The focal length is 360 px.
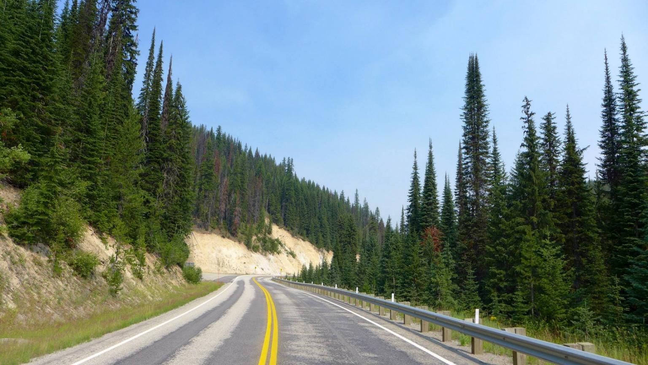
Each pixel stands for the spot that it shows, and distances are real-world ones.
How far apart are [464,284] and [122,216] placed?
1360 inches

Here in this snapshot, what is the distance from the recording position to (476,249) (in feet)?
139

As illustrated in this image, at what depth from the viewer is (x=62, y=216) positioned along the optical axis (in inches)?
704

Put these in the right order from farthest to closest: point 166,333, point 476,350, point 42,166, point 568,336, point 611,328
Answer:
point 611,328, point 42,166, point 568,336, point 166,333, point 476,350

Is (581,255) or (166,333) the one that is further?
(581,255)

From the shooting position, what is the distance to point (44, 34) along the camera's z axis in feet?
76.3

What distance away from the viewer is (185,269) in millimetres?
46406

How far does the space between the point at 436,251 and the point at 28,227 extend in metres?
44.7

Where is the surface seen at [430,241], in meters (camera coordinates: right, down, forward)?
(14.56, 8.04, 49.50)

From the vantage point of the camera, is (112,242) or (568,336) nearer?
(568,336)

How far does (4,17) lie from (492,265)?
43.1 m

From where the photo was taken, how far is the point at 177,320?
48.0 ft

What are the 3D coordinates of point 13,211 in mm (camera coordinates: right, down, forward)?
(-13981, 1319, 16297)

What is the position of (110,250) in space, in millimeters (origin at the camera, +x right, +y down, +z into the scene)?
(-15208, 4859, 25828)

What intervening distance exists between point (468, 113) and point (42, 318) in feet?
156

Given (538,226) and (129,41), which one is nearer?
(538,226)

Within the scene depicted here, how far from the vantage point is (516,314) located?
89.7 feet

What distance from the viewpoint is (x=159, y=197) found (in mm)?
43250

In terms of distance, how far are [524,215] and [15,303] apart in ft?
112

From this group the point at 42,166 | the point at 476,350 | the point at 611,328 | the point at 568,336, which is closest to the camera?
the point at 476,350

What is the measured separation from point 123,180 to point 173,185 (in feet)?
50.3

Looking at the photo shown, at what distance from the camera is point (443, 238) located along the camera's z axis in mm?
53438

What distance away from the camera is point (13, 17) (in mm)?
26484
